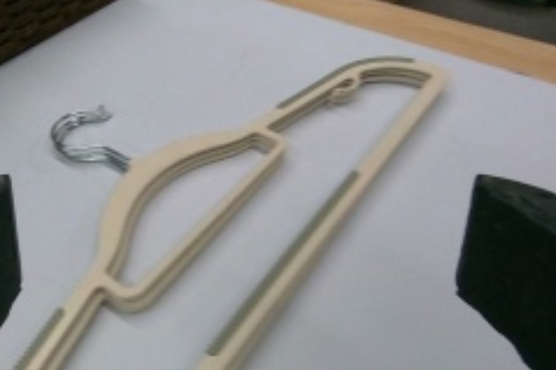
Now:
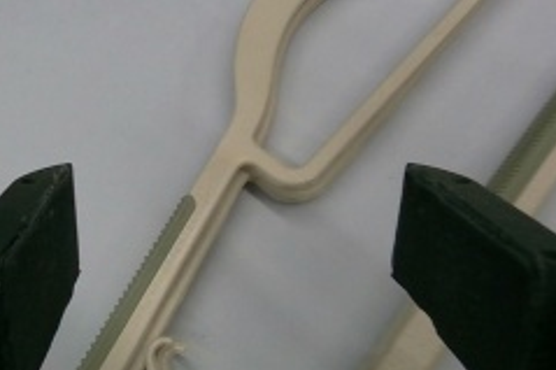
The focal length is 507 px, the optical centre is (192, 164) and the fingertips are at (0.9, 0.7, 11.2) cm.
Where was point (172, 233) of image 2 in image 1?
[47, 331]
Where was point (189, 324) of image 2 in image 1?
out of view
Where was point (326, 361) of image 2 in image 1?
out of view
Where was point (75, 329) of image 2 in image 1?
out of view
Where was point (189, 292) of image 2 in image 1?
out of view
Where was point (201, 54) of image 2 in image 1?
[82, 221]
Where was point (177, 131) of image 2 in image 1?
[60, 270]
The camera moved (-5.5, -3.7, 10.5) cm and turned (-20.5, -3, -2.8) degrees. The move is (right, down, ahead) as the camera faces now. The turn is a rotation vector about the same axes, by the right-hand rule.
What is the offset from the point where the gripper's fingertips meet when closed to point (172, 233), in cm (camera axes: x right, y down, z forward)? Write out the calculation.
In image 1: (47, 331)
Lens distortion: small
Corrected for the turn = (47, 331) rotated by (20.5, 3, 2.8) degrees = (78, 137)
Disparity in y = 137 - 233 = -96 px
Pixels from centre = 137 - 164 = -27 px
Depth = (focal length * move down - pixels from centre * move ahead) / disparity = (507 * (-3.7) - (-27) * 10.5) / (-96) = (-1875.9 - (-283.5)) / (-96) = -1592.4 / (-96) = 16.6 cm
Right of the camera = (x - centre x) * depth / focal length = (172 - 192) * 16.6 / 507 = -0.7 cm
Down from the camera = (y - centre y) * depth / focal length = (233 - 164) * 16.6 / 507 = 2.3 cm
Offset = (right, down, depth) - fingertips = (-0.7, 2.3, 16.6) - (0.9, 0.7, 11.2) = (-1.6, 1.6, 5.4) cm
Between the fingers? no
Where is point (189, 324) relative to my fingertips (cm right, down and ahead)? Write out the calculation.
In image 1: out of view, so can't triangulate
Depth ~ 16.4 cm
Right of the camera = (x - centre x) * depth / focal length = (189 - 192) * 16.4 / 507 = -0.1 cm
Down from the camera = (y - centre y) * depth / focal length = (324 - 164) * 16.4 / 507 = 5.2 cm
Offset = (right, down, depth) - fingertips = (-0.1, 5.2, 16.4) - (0.9, 0.7, 11.2) = (-1.0, 4.5, 5.2) cm
Between the fingers? no
